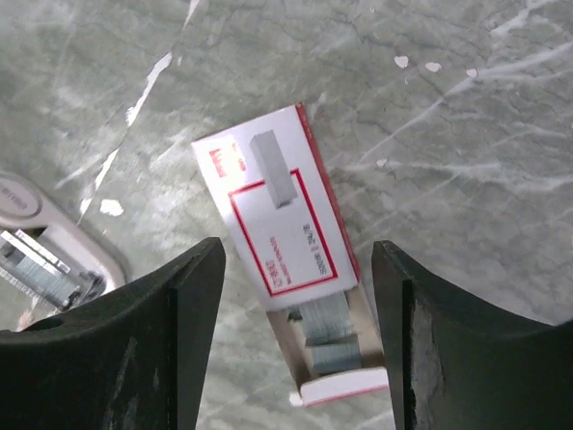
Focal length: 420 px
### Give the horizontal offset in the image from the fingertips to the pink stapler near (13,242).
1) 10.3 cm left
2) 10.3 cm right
1)

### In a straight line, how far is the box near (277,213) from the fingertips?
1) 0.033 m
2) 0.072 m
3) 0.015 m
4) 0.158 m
3)

